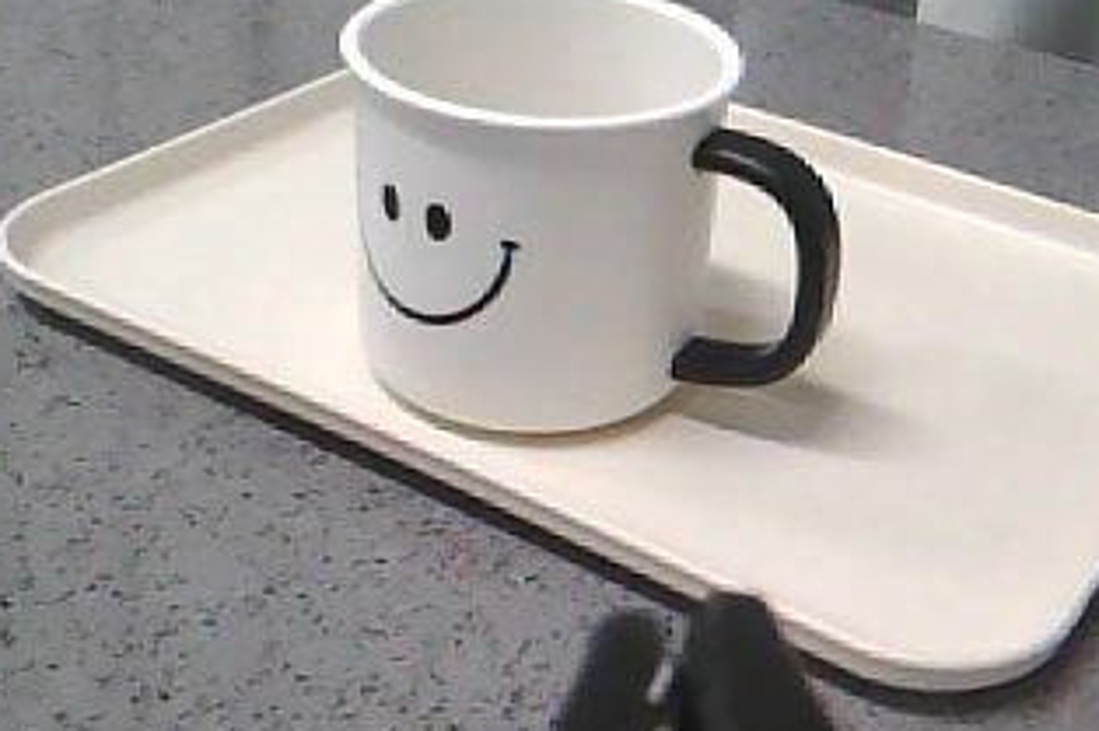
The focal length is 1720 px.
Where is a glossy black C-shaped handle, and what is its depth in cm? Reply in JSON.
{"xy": [740, 155], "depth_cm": 38.8}
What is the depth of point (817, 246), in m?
0.390
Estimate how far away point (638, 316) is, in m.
0.399
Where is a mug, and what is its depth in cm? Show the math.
Location: (547, 145)
Edge pixels: (360, 216), (821, 182)
Apparent span = sqrt((821 - 360)^2 + (216 - 182)^2) = 462 px
Physical span ≈ 10.7 cm
Depth = focal length * physical span / apparent span = 1720 * 10.7 / 462 = 39.8 cm
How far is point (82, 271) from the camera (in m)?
0.472
